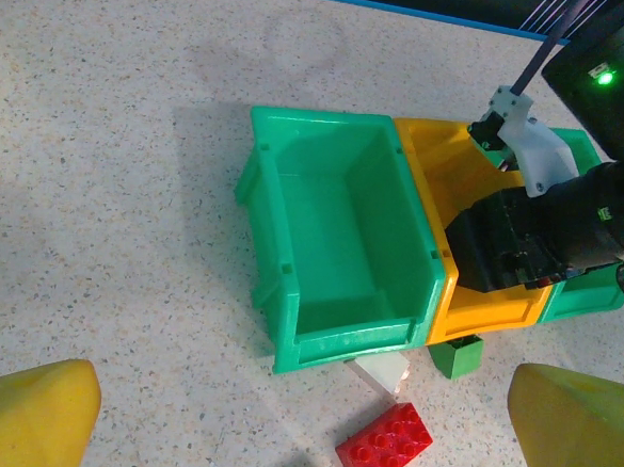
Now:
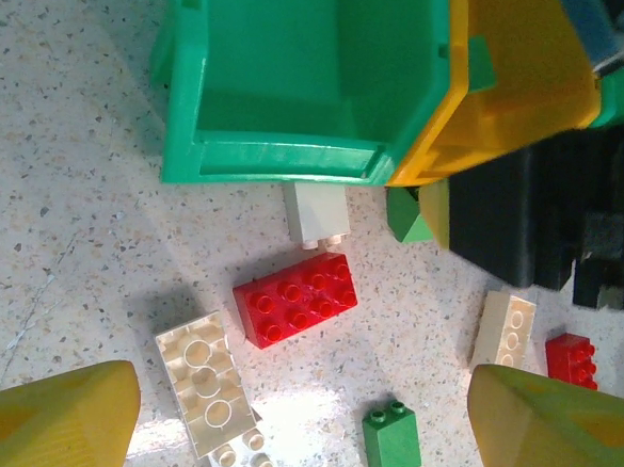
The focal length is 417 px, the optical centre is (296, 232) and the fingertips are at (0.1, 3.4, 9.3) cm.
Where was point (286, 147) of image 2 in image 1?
[350, 334]
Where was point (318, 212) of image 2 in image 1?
[382, 373]
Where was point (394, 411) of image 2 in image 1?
out of view
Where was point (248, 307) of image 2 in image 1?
[350, 460]
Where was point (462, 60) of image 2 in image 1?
[448, 257]
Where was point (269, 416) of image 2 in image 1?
out of view
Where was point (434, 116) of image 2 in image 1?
[441, 296]
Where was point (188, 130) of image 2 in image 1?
[290, 342]
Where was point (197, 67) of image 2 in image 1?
[295, 302]
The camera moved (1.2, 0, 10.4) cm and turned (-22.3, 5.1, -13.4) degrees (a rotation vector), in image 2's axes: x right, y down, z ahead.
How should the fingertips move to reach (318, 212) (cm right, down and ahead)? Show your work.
In image 1: (382, 373)
Lens distortion: small
Without the rotation = (382, 373) rotated by (22.3, -5.1, 13.4) degrees = (326, 217)
Shift in x = 326 - 318 = 8 px, too small to triangulate
Depth by eye: about 23.3 cm
Right of the camera = (x - centre x) * depth / focal length = (318 - 296) * 23.3 / 417 = 1.2 cm
Down from the camera = (y - centre y) * depth / focal length = (212 - 232) * 23.3 / 417 = -1.1 cm
From the fingertips = (right, down, depth) - fingertips = (1.2, -1.1, 23.3) - (0.1, 3.4, 9.3) = (1.1, -4.5, 14.0) cm
Between the fingers? no
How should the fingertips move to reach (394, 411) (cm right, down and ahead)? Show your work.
In image 1: out of view, so can't triangulate
Depth by eye: about 26.6 cm
Right of the camera = (x - centre x) * depth / focal length = (394 - 296) * 26.6 / 417 = 6.3 cm
Down from the camera = (y - centre y) * depth / focal length = (411 - 232) * 26.6 / 417 = 11.4 cm
From the fingertips = (right, down, depth) - fingertips = (6.3, 11.4, 26.6) - (0.1, 3.4, 9.3) = (6.2, 8.0, 17.3) cm
Between the fingers? no
